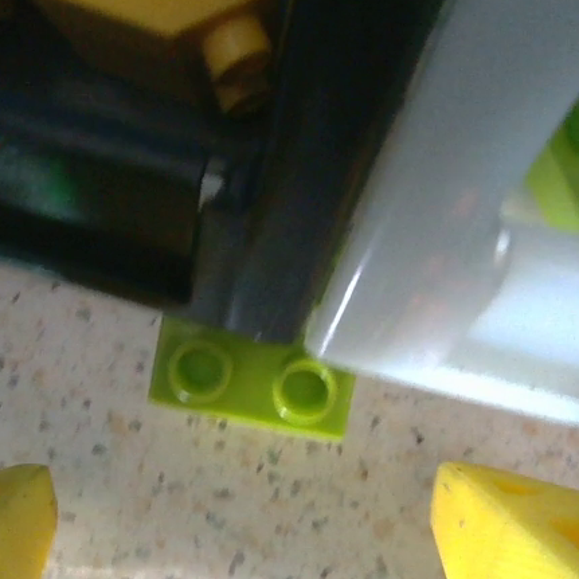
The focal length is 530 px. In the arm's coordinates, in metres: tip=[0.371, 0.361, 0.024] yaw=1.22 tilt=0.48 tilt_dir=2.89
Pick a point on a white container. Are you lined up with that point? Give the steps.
White container: pixel (434, 198)
Going straight down, the gripper lands at: (244, 476)
Error right in the picture ≈ 0.020 m
Error up in the picture ≈ 0.041 m
Picture right, in the arm's axes = (cos(yaw), sin(yaw)) = (cos(1.22), sin(1.22)) = (0.344, 0.939)
Picture up, in the arm's axes = (-sin(yaw), cos(yaw)) = (-0.939, 0.344)
Move = error right · picture right + error up · picture up = 0.020 · (0.344, 0.939) + 0.041 · (-0.939, 0.344) = (-0.032, 0.033) m
Goal = tip + move = (0.371, 0.361) + (-0.032, 0.033) = (0.339, 0.394) m
Length of the move = √((-0.032)² + 0.033²) = 0.046 m
Lined up (within 0.02 m)? 0.046 ≥ 0.02, so no
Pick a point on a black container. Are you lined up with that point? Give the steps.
Black container: pixel (4, 171)
Going straight down, the gripper lands at: (244, 476)
Error right in the picture ≈ -0.025 m
Error up in the picture ≈ 0.048 m
Picture right, in the arm's axes = (cos(yaw), sin(yaw)) = (cos(1.22), sin(1.22)) = (0.344, 0.939)
Picture up, in the arm's axes = (-sin(yaw), cos(yaw)) = (-0.939, 0.344)
Move = error right · picture right + error up · picture up = -0.025 · (0.344, 0.939) + 0.048 · (-0.939, 0.344) = (-0.054, -0.007) m
Goal = tip + move = (0.371, 0.361) + (-0.054, -0.007) = (0.317, 0.354) m
Length of the move = √((-0.054)² + (-0.007)²) = 0.054 m
Lined up (within 0.02 m)? 0.054 ≥ 0.02, so no
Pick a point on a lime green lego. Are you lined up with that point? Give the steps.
Lime green lego: pixel (250, 388)
Going straight down, the gripper lands at: (244, 476)
Error right in the picture ≈ 0.002 m
Error up in the picture ≈ 0.020 m
Picture right, in the arm's axes = (cos(yaw), sin(yaw)) = (cos(1.22), sin(1.22)) = (0.344, 0.939)
Picture up, in the arm's axes = (-sin(yaw), cos(yaw)) = (-0.939, 0.344)
Move = error right · picture right + error up · picture up = 0.002 · (0.344, 0.939) + 0.020 · (-0.939, 0.344) = (-0.018, 0.009) m
Goal = tip + move = (0.371, 0.361) + (-0.018, 0.009) = (0.353, 0.370) m
Length of the move = √((-0.018)² + 0.009²) = 0.02012 m
Lined up (within 0.02 m)? 0.02012 ≥ 0.02, so no
